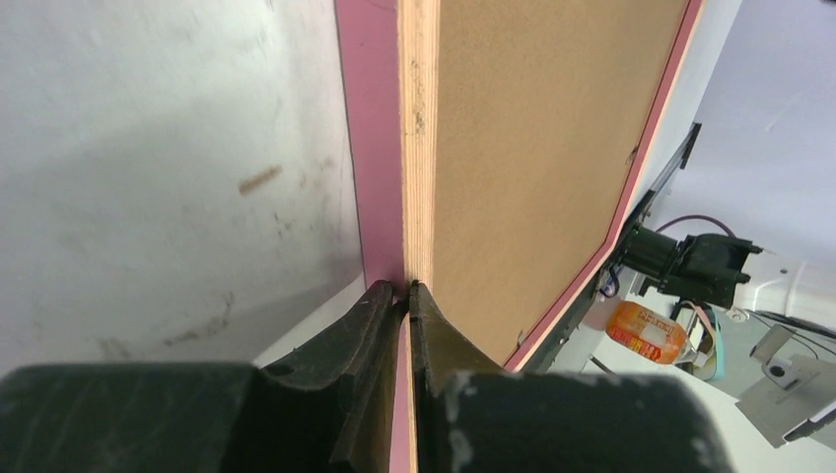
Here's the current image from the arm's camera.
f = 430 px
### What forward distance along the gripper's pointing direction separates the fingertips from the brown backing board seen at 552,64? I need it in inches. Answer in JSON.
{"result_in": 4.1}

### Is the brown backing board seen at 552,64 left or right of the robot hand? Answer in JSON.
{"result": "right"}

